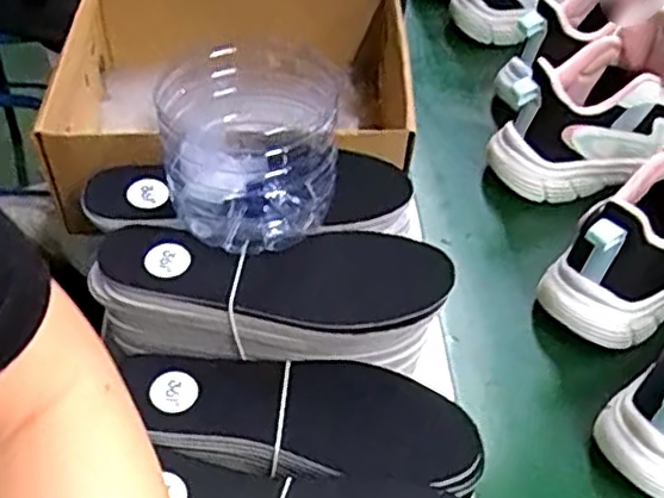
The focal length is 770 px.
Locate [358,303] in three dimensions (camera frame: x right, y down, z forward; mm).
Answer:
(15, 31, 439)

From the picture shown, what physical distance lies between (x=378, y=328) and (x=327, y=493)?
94 millimetres

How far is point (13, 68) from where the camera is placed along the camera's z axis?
120.6cm

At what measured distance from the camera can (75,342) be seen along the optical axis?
0.26 metres

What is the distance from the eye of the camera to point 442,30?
32.37 inches

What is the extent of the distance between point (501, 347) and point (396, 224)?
13.8cm

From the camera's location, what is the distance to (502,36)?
0.80m

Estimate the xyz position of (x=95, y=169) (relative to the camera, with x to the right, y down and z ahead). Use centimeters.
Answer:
(-15.7, -5.3, 50.7)

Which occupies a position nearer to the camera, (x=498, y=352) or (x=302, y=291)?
(x=302, y=291)

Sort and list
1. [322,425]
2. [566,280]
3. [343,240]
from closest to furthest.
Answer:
[322,425], [343,240], [566,280]

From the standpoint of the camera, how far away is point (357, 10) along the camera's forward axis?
694 millimetres

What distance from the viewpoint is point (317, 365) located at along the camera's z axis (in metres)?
0.46

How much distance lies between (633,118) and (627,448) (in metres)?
0.28

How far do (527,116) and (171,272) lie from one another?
13.26 inches

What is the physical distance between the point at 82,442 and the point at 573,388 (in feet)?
1.32

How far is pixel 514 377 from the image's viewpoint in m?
0.56

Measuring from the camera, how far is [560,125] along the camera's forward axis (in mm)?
629

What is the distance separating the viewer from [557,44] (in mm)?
703

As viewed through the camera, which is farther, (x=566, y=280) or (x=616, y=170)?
(x=616, y=170)

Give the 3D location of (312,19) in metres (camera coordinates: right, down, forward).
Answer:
(-0.018, -0.203, 0.700)

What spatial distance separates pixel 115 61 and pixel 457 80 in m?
0.33

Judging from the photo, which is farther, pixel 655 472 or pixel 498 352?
pixel 498 352

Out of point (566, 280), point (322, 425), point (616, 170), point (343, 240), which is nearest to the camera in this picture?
point (322, 425)
